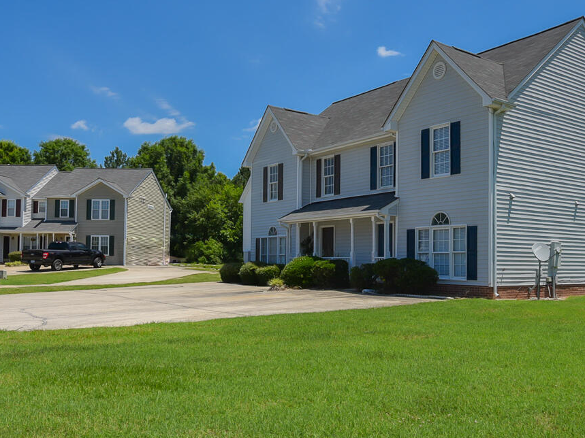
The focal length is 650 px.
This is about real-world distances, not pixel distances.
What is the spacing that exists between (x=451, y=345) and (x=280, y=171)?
21927 millimetres

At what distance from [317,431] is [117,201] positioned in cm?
4927

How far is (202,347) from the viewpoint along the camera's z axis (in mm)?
9348

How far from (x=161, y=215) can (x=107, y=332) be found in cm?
4697

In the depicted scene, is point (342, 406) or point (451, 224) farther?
point (451, 224)

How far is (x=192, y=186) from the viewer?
7073cm

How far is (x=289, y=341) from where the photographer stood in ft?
33.0

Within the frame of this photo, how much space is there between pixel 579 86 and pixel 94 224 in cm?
3991

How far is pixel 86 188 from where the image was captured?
170 ft

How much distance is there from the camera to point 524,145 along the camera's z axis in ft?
67.8

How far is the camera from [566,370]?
7550 millimetres

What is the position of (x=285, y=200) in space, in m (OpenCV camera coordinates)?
(-0.30, -0.85, 30.17)

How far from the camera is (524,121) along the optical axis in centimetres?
2067

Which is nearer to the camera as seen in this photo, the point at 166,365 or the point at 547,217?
the point at 166,365

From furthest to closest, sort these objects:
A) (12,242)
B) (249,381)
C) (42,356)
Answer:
(12,242)
(42,356)
(249,381)

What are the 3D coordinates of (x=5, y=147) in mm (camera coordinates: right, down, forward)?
(-33259, -8353, 77097)

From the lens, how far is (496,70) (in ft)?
72.0

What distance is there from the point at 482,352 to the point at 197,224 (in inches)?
2141

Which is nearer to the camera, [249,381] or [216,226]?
[249,381]

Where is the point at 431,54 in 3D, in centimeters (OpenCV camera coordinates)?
(479, -570, 2175)

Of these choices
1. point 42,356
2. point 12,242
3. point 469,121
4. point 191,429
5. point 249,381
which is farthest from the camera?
point 12,242

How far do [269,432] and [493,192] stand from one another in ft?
52.2

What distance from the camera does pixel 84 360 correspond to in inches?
330
